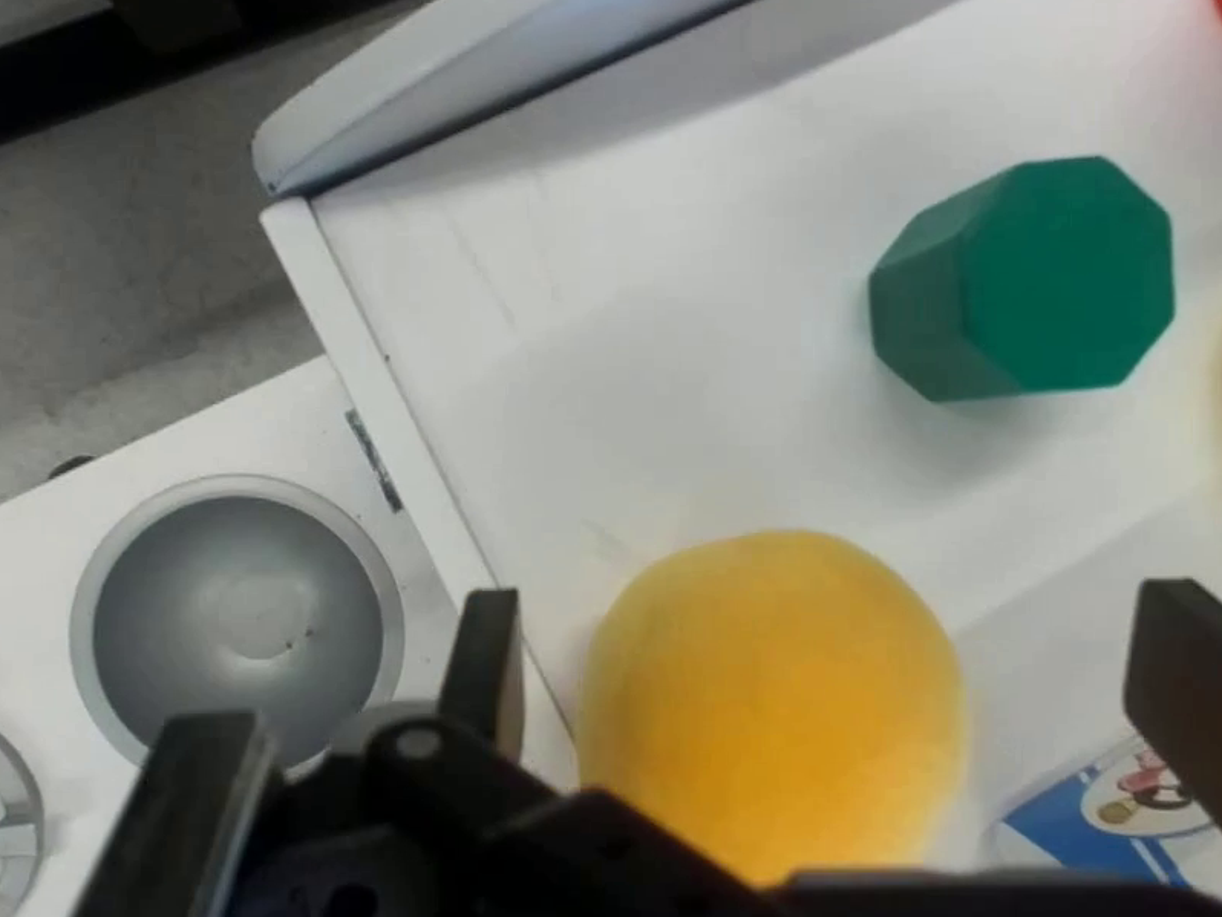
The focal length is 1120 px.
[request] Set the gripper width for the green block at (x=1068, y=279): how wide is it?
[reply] ~36 millimeters
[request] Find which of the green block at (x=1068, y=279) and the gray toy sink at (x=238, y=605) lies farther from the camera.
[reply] the gray toy sink
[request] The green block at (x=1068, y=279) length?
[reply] ~53 millimeters
